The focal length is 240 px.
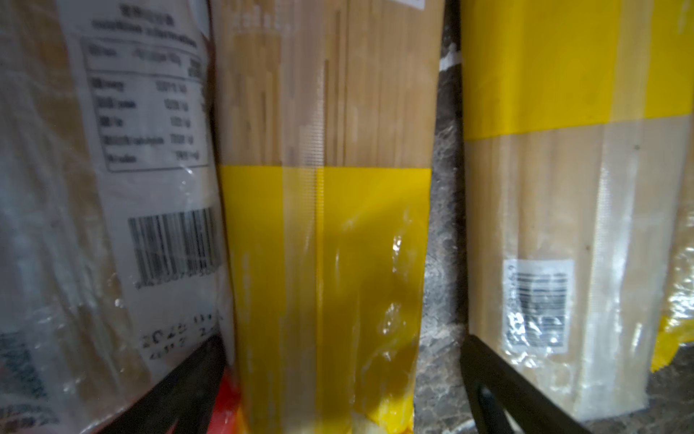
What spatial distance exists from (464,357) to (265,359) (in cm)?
7.4

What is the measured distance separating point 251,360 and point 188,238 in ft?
0.141

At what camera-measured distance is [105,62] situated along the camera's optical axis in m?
0.060

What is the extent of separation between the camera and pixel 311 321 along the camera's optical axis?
8.0 cm

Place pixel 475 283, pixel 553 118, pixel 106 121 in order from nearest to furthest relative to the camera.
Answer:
pixel 106 121, pixel 553 118, pixel 475 283

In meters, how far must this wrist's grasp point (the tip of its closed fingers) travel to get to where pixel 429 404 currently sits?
0.074

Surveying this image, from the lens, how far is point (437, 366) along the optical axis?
0.413 feet

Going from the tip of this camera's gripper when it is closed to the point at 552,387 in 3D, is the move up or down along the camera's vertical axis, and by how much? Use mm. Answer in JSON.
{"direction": "down", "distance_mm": 21}

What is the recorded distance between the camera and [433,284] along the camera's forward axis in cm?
11.8

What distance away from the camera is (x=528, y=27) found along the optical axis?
83mm

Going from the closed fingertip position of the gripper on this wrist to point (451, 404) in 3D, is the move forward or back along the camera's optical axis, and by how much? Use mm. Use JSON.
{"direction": "forward", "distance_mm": 36}

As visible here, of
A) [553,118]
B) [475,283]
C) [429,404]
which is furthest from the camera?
[429,404]

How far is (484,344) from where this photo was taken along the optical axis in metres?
0.085

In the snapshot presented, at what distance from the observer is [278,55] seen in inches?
2.68

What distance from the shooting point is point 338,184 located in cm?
7.6

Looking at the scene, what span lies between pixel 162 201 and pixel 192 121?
0.077ft

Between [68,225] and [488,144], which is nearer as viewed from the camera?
[68,225]

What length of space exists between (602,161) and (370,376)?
112 mm

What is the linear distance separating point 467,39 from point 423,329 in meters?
0.121

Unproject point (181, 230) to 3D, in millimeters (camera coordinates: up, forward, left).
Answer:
(-6, 74, 48)

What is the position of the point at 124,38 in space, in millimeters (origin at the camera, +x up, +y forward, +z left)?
(41, 61, 54)

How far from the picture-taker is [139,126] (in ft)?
0.214

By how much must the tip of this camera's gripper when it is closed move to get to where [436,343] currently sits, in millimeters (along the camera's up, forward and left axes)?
(-13, 28, -49)

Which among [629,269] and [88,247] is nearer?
[88,247]

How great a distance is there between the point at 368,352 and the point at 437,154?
8.1 centimetres

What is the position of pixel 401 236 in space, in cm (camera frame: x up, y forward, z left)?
(-0.9, 8.7, -2.2)

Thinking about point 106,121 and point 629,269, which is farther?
point 629,269
